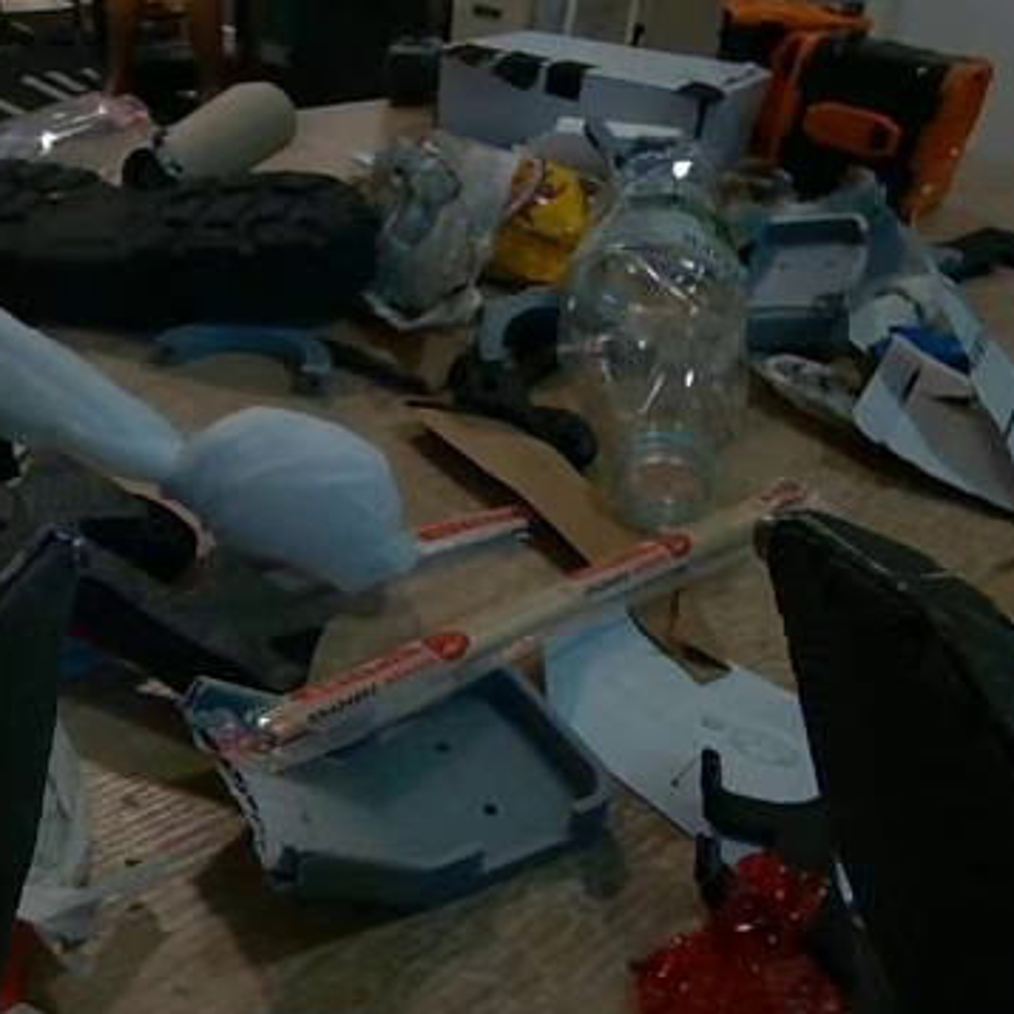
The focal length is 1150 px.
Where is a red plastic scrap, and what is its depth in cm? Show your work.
Pixel: (742, 1012)
Edges: (634, 1003), (818, 968)
Size in pixels = √((818 - 634)² + (1003 - 968)²) = 187 px
Physical size ≈ 3.4 cm
Depth = focal length · physical size / size in pixels = 1150 · 3.4 / 187 = 20.9 cm
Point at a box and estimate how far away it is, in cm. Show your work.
Pixel: (504, 95)
Edges: (442, 85), (760, 101)
Size in pixels = √((760 - 442)² + (101 - 85)²) = 318 px
Physical size ≈ 18.0 cm
Depth = focal length · physical size / size in pixels = 1150 · 18.0 / 318 = 65.1 cm
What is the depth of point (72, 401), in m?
0.30
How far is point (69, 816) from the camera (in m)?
0.22
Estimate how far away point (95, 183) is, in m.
0.48
